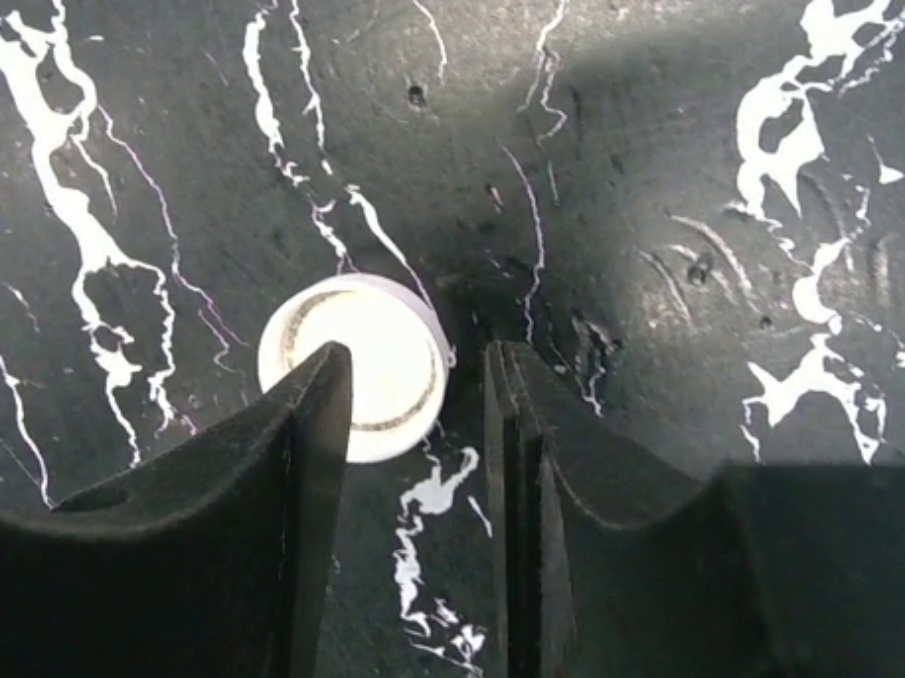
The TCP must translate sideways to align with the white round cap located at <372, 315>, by 0.01 m to the left.
